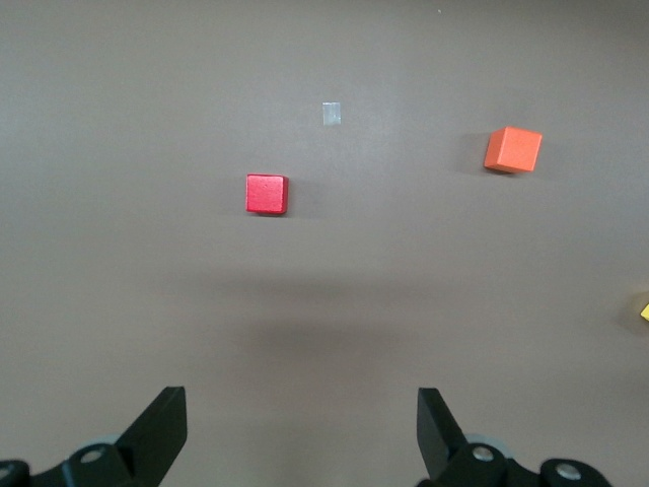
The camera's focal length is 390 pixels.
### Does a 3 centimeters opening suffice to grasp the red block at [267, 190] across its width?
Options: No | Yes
No

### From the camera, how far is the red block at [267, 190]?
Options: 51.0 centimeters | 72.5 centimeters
51.0 centimeters

